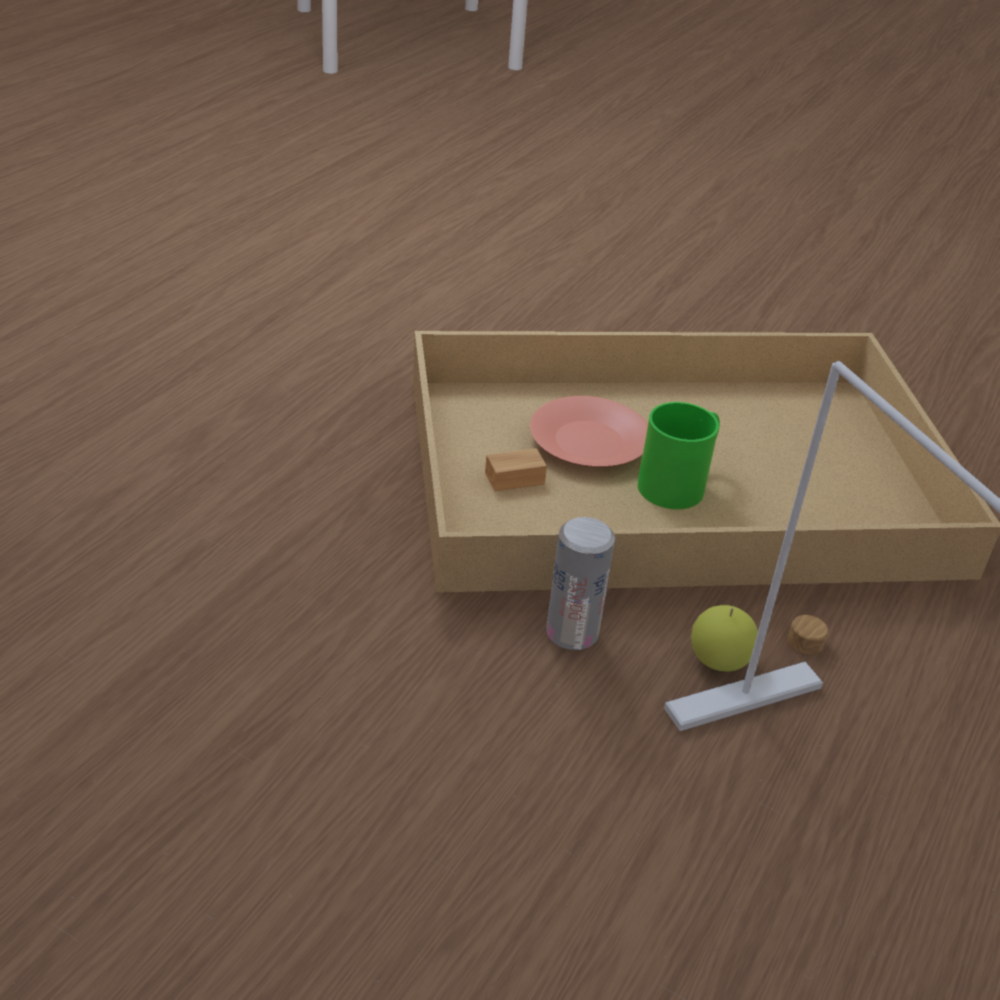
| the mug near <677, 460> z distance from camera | 139 cm |
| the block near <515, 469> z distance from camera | 142 cm |
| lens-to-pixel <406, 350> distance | 166 cm |
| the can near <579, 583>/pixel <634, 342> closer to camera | the can near <579, 583> |
